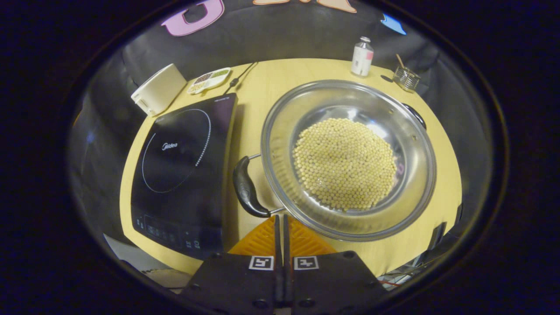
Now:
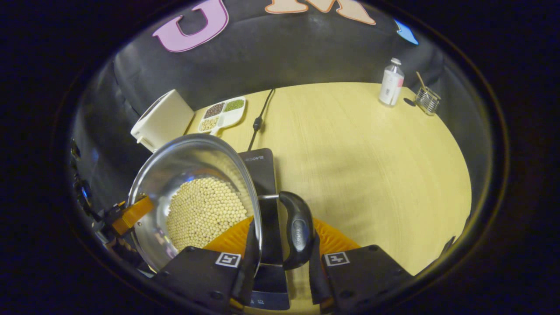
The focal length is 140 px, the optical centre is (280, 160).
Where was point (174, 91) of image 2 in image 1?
[172, 64]
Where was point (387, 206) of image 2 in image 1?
[343, 146]
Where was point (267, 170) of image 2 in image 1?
[229, 105]
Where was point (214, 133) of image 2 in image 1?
[199, 92]
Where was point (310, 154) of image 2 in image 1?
[272, 102]
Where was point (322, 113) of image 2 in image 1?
[291, 77]
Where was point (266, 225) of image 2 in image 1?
[217, 141]
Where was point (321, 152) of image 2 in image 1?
hidden
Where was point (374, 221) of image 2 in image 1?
[328, 157]
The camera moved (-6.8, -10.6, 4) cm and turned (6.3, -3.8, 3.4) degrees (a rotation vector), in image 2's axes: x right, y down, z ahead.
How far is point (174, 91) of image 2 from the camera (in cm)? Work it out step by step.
Match in image 1: (172, 64)
Lens distortion: too large to triangulate
Estimated depth ≈ 32.7 cm
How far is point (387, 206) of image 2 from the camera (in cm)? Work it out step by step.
Match in image 1: (343, 146)
Lens distortion: too large to triangulate
Estimated depth ≈ 18.7 cm
